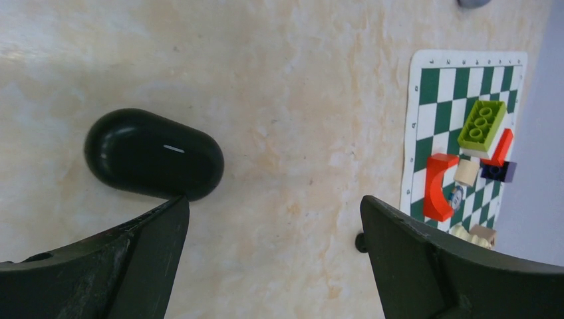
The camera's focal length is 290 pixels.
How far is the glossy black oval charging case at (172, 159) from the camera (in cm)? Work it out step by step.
Actual size ≈ 6.4 cm
Endpoints: (86, 138), (222, 172)
Apparent size = √((222 − 86)² + (172 − 138)²) = 140 px
Depth = focal length × actual size ÷ apparent size = 290 × 6.4 ÷ 140 = 13.3 cm
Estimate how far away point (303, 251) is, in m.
0.240
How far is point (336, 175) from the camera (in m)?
0.245
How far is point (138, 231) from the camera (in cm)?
9.4
